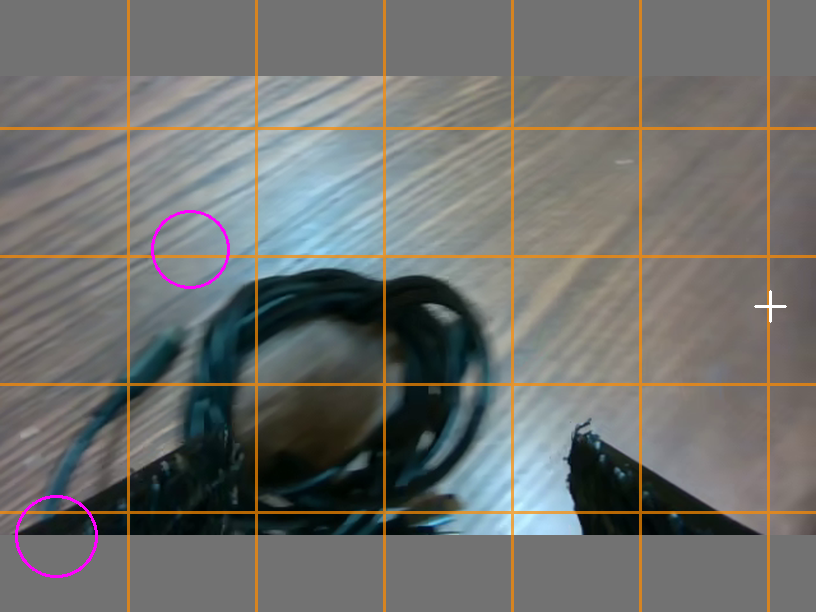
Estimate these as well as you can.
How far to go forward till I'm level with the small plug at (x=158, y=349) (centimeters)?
7.1 cm
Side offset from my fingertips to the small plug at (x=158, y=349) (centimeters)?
left: 10.1 cm
